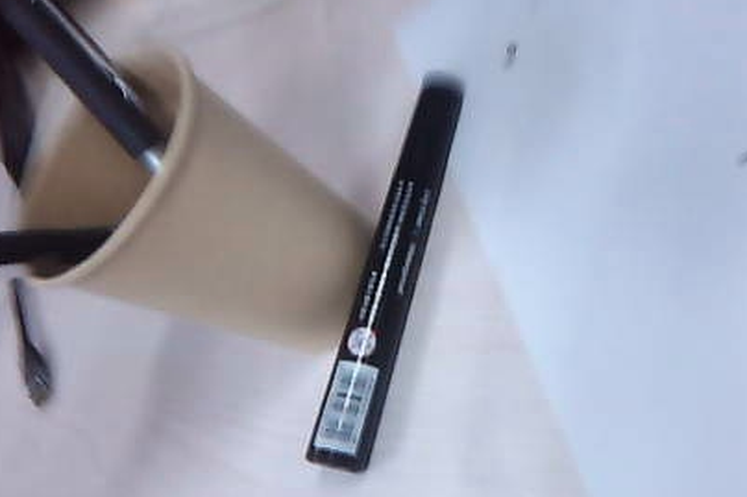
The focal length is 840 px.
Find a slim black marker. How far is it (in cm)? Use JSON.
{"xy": [352, 409], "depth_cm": 25.0}
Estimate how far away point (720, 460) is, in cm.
19.5
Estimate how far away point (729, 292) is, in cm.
21.1
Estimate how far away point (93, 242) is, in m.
0.23
